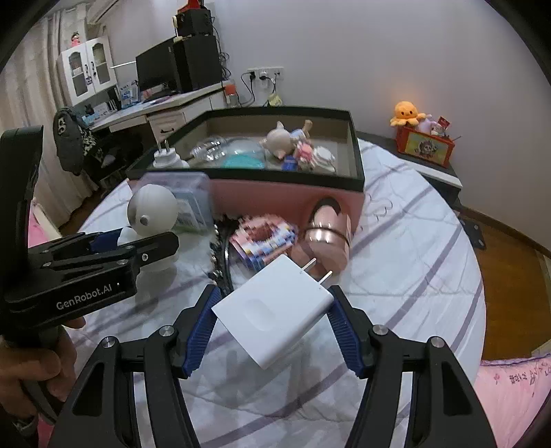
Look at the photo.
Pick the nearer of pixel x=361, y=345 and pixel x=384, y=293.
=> pixel x=361, y=345
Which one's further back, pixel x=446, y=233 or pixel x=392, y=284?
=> pixel x=446, y=233
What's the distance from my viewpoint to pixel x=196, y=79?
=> 94.2 cm
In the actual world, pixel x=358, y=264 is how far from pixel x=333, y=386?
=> 10.2 cm
